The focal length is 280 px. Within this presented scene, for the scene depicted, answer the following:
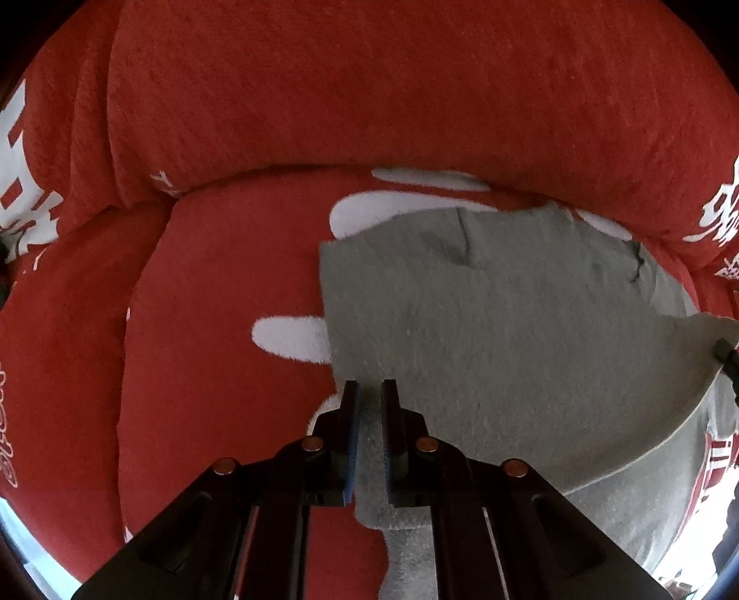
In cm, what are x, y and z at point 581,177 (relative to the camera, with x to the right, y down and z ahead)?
(18.7, -11.9, 17.9)

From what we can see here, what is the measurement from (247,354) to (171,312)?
0.07 metres

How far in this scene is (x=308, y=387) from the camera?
14.7 centimetres

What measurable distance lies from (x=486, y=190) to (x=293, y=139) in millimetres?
160

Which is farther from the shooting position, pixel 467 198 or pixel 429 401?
pixel 467 198

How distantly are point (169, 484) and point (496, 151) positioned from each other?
1.053 feet

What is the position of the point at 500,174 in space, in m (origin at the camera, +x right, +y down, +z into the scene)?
(0.107, -0.113, 0.197)

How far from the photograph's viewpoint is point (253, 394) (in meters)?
0.14

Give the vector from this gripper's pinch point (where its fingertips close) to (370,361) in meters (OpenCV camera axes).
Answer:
(0.001, -0.008, 0.020)

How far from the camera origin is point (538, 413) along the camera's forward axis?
0.15 metres

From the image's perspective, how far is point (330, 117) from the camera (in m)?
0.16

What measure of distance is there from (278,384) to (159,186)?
0.724ft

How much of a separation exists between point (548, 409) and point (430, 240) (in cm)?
13.5

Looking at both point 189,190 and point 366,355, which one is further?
point 189,190

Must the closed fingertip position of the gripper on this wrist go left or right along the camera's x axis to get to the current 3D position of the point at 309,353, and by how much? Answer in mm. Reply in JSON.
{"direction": "left", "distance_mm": 33}

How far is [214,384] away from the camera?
0.14 metres

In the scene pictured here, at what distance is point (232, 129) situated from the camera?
0.16 m

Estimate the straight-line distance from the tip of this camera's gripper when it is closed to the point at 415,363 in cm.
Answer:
3.3

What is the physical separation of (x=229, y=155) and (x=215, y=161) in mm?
15

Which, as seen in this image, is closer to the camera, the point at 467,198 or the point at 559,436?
the point at 559,436

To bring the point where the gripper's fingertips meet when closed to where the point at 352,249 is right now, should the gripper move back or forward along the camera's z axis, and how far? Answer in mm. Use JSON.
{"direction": "forward", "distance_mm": 42}

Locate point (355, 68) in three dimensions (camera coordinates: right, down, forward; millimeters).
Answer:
(-8, -144, 122)

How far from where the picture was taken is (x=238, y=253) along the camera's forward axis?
173 mm

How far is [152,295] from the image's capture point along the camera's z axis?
0.553 ft

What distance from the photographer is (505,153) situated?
0.18 meters
